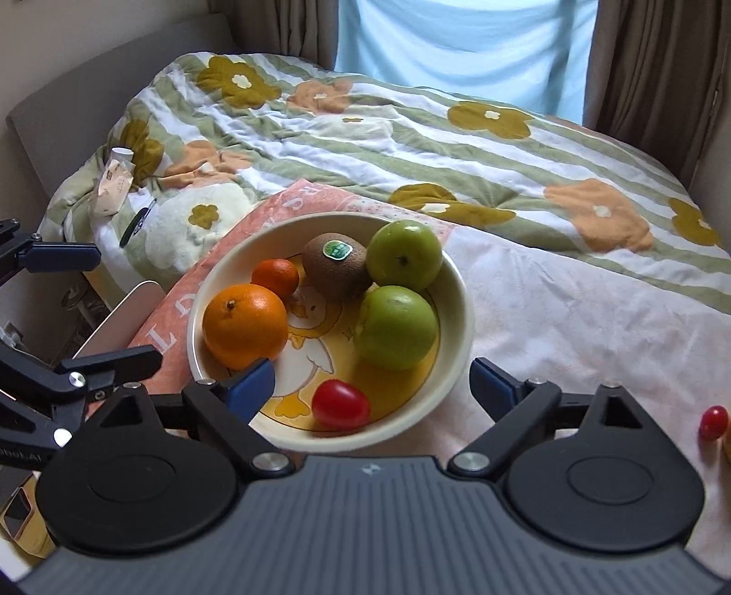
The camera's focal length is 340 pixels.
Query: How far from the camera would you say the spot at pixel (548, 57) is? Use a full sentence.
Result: Relative to the camera, the spot at pixel (548, 57) sits at a depth of 0.982 m.
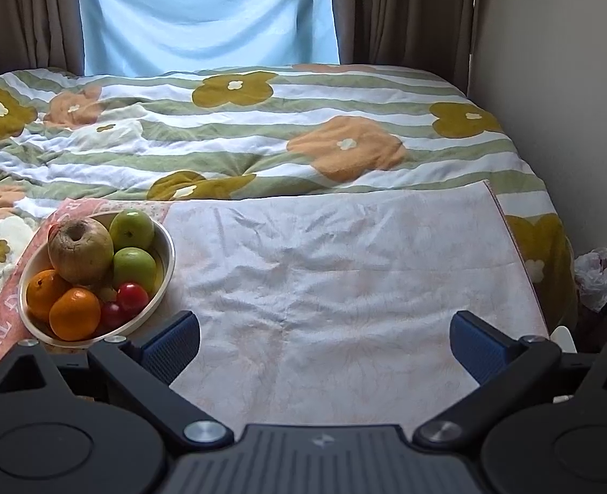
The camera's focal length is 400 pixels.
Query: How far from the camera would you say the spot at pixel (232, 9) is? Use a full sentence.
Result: Relative to the camera, the spot at pixel (232, 9) sits at a depth of 1.413 m.
